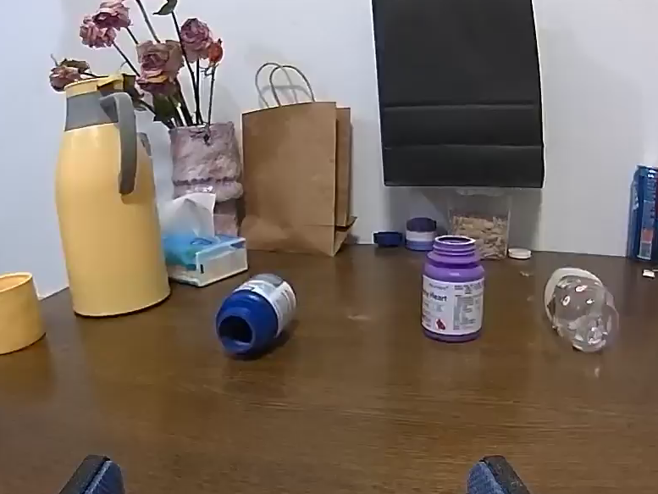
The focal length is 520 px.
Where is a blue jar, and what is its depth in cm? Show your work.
Location: (253, 318)
Edges: (224, 346), (287, 282)
Size in pixels = sqrt((287 - 224)^2 + (346 - 282)^2) = 90 px
True size ≈ 9.1 cm
Depth = focal length * true size / size in pixels = 520 * 9.1 / 90 = 52.6 cm
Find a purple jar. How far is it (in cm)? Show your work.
Location: (451, 280)
Edges: (452, 341), (454, 236)
Size in pixels = sqrt((454 - 452)^2 + (341 - 236)^2) = 105 px
True size ≈ 10.4 cm
Depth = focal length * true size / size in pixels = 520 * 10.4 / 105 = 51.5 cm
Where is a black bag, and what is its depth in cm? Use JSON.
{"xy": [456, 50], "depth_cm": 66.9}
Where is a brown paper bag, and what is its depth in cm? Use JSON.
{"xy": [295, 149], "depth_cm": 86.3}
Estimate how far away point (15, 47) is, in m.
1.059
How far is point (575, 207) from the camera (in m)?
0.802
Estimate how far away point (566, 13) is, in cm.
68.5
